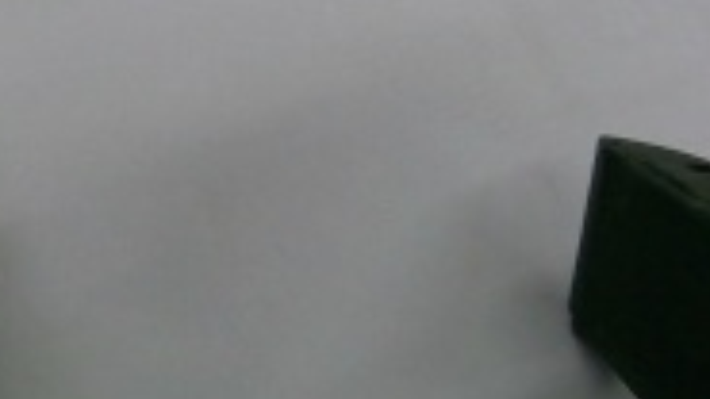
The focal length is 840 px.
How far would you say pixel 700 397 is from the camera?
8.1cm

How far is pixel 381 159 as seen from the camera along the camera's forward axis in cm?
12.4

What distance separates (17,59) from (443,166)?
0.215ft

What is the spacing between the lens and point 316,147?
0.123m

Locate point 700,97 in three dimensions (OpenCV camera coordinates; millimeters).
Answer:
(51, -16, 139)

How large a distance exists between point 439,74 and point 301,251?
3.7cm

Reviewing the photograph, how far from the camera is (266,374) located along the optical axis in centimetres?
10.9

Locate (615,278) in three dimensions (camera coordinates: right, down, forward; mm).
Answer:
(25, 8, 92)

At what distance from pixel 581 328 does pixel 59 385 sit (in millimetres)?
67

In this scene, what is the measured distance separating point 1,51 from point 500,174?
0.077 meters

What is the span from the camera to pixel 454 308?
0.118m

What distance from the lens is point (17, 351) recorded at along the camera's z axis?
103 mm

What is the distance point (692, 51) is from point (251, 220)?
0.076 meters

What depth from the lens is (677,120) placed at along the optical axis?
13.7 centimetres

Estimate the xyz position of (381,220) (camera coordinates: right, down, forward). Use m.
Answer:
(0.003, 0.003, 0.121)

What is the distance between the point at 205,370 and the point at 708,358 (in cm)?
5.7

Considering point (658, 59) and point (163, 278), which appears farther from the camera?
point (658, 59)

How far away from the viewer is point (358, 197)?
121mm

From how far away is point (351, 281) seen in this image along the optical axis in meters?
0.116

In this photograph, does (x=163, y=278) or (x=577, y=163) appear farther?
(x=577, y=163)
